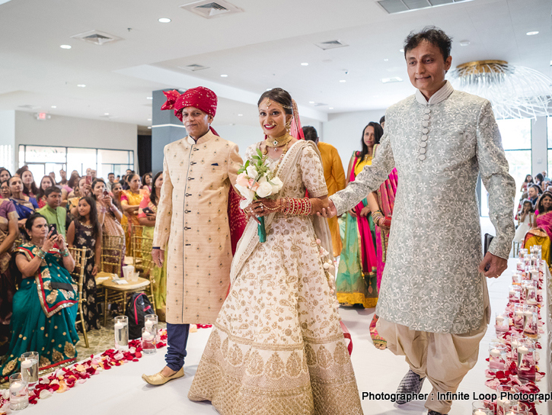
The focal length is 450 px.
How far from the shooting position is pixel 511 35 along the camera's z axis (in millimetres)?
7446

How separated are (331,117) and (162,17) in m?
12.3

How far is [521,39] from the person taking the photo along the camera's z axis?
7.67 meters

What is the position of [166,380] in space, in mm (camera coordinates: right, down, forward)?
(-614, 965, 2527)

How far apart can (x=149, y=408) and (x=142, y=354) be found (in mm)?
780

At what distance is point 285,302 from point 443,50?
4.03 ft

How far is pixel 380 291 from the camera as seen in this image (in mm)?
2104

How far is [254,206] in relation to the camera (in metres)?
1.93

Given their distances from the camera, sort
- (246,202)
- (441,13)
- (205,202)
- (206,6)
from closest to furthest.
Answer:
(246,202) → (205,202) → (206,6) → (441,13)

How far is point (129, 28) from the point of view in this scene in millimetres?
5966

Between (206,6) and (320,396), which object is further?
(206,6)

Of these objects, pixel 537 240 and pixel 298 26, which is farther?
pixel 537 240

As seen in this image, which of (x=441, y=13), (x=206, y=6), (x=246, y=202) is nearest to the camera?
(x=246, y=202)

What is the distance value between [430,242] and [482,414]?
2.16 feet

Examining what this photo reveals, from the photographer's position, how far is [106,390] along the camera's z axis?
2.50 metres

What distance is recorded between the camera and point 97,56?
7.45 meters

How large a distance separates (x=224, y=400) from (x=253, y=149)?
1.17 metres

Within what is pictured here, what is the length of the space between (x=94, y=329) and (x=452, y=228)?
355 cm

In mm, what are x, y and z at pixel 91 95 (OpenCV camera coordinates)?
(-4679, -2832, 11423)

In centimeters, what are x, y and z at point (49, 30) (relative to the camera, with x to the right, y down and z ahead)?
(-304, -237, 601)

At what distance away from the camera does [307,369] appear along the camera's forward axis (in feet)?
6.34

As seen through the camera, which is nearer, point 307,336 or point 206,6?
point 307,336

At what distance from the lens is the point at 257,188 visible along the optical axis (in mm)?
1885
